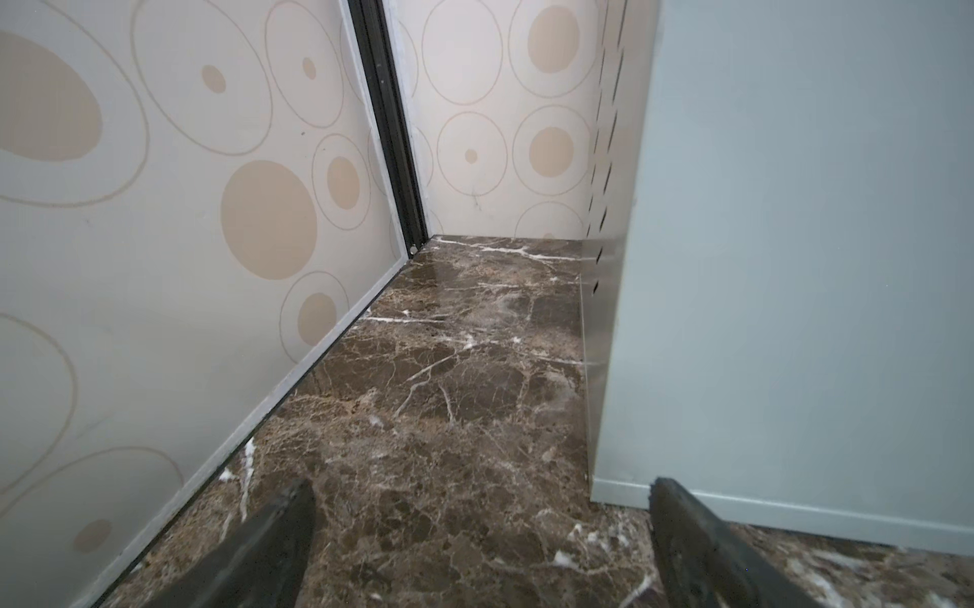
<question>Fingertips to the marble at column 431, row 427, what's the distance, in m? Digits only.</question>
<answer>0.16</answer>
